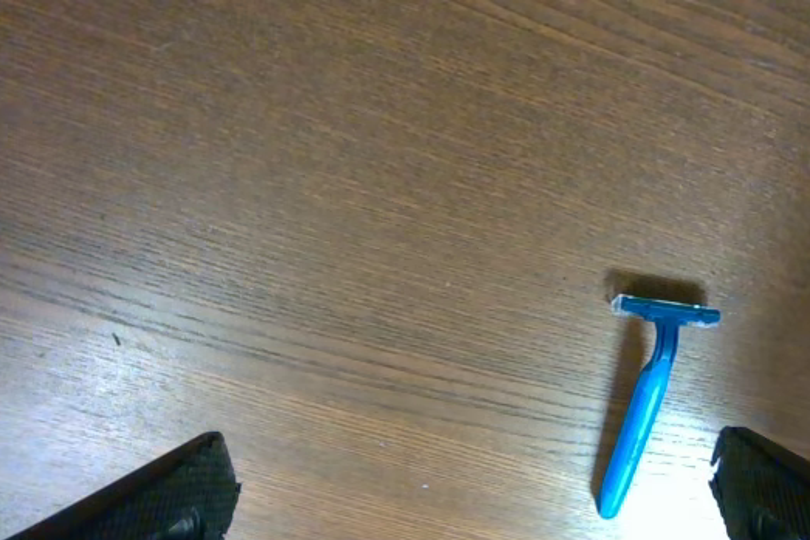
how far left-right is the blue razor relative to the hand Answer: 7.8 centimeters to the right
